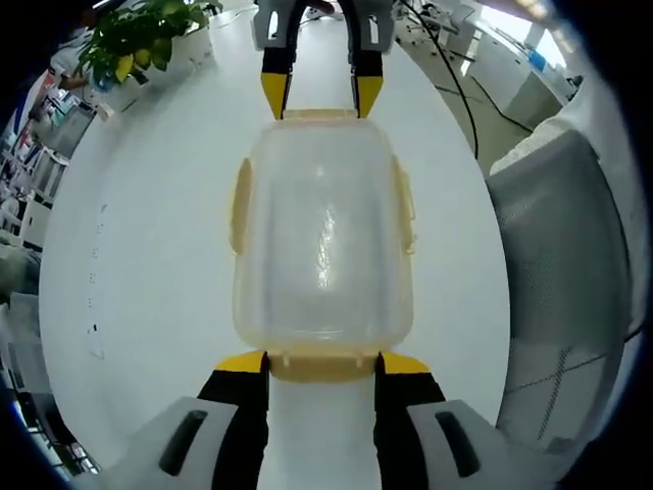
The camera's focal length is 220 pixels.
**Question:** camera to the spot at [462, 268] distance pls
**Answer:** 19.2 centimeters

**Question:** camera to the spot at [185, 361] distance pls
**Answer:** 17.7 centimeters

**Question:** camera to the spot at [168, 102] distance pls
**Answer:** 29.1 centimeters

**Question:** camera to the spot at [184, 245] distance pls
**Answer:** 20.7 centimeters

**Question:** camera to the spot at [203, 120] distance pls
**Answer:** 25.7 centimeters

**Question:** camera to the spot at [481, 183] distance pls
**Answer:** 21.5 centimeters

